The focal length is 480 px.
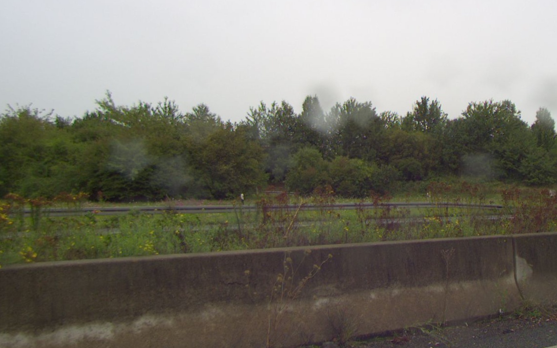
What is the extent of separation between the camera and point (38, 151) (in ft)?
128

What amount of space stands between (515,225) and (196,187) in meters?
30.1

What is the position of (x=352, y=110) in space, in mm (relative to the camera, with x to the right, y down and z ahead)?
(9894, -8077, 63507)

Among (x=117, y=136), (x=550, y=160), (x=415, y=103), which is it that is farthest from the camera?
(x=415, y=103)

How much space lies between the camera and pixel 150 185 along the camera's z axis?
33.9 m

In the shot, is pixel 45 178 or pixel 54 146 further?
pixel 54 146

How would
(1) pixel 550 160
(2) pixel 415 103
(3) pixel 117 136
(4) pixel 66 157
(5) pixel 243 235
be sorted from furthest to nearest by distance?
(2) pixel 415 103 > (1) pixel 550 160 > (4) pixel 66 157 > (3) pixel 117 136 > (5) pixel 243 235

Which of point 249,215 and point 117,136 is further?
point 117,136

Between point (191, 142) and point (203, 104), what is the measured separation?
130ft

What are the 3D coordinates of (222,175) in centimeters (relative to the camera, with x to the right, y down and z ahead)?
(-411, 12, 3712)

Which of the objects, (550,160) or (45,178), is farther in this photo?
(550,160)

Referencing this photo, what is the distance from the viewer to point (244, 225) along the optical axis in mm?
5065

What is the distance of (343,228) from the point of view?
5076 millimetres

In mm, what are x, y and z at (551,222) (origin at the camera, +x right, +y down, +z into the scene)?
(3692, 636, 6152)

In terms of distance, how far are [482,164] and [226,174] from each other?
3743cm

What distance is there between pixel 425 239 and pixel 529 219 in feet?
7.01

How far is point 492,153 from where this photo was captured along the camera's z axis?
59431mm

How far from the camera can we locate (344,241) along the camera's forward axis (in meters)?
4.93

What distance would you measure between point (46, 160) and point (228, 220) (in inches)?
1372

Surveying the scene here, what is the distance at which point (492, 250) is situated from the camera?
4973 mm

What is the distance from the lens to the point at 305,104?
67.6 m

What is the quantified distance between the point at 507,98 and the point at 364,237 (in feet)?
221

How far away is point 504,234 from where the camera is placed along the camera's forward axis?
16.6 ft
